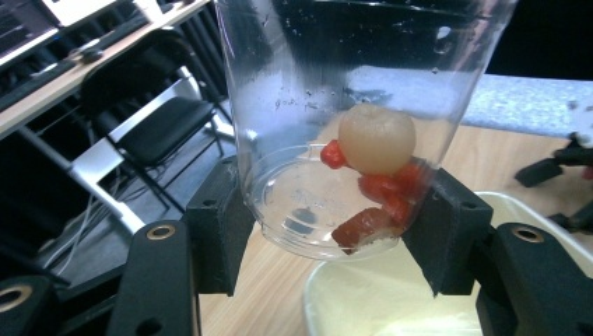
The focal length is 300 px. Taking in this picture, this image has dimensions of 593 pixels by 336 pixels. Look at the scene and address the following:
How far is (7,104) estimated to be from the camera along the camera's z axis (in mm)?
1105

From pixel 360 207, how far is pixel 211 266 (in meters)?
0.041

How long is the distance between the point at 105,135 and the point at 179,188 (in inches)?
26.25

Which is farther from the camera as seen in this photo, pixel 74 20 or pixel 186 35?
pixel 186 35

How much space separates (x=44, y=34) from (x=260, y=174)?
75.18 inches

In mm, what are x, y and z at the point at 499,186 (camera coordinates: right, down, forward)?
(245, 22, 363)

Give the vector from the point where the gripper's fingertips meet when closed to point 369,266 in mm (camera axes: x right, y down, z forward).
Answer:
(44, 64, 107)

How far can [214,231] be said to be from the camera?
7.6cm

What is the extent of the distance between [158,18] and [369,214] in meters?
1.737

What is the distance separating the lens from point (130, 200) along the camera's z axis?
5.704ft

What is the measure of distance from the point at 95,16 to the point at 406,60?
196.1 cm

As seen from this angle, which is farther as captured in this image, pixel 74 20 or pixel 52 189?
pixel 52 189

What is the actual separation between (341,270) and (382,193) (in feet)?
0.513

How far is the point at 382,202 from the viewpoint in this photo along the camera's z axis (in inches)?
2.92

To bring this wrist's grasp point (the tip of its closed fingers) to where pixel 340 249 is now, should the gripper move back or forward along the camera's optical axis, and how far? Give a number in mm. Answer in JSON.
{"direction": "back", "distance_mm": 32}

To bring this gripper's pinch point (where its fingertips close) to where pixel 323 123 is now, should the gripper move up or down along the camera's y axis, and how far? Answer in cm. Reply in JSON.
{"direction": "up", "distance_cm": 1.7}

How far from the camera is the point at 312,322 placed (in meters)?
0.187

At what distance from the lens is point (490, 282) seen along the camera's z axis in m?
0.068

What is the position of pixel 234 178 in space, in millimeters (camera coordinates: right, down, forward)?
(-18, 3, 89)

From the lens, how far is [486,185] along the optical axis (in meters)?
0.370

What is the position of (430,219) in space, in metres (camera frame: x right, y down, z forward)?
(0.037, 0.014, 0.084)

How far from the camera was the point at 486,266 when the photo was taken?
0.069 m

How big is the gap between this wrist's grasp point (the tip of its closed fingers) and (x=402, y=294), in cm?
17.6

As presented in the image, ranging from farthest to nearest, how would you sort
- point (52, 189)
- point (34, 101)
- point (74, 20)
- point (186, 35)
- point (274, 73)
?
point (186, 35), point (52, 189), point (74, 20), point (34, 101), point (274, 73)

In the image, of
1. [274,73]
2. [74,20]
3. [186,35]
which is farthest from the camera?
[186,35]

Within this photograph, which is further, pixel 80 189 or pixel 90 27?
pixel 80 189

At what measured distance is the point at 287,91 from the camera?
0.202ft
